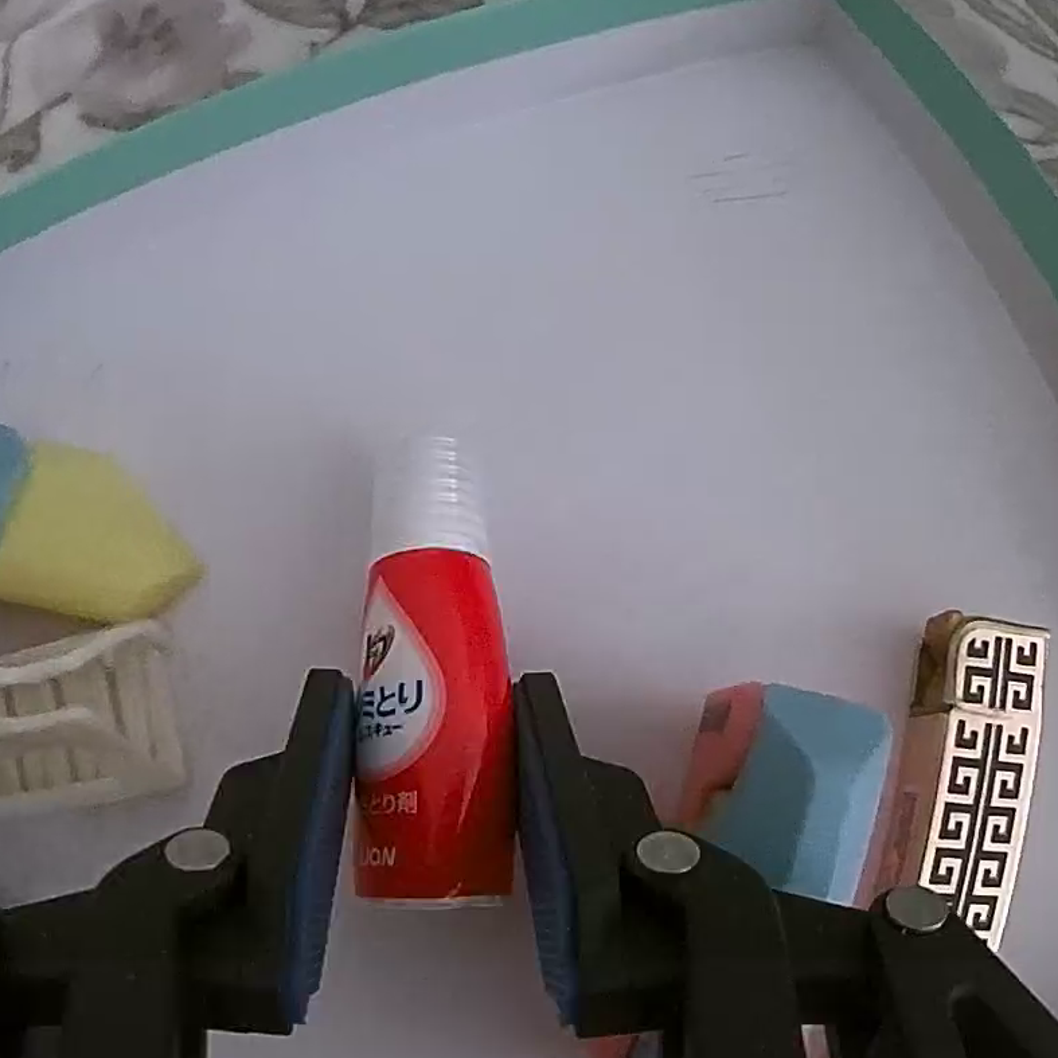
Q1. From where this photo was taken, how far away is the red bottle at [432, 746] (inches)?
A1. The depth is 4 in.

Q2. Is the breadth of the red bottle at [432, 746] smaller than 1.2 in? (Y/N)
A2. Y

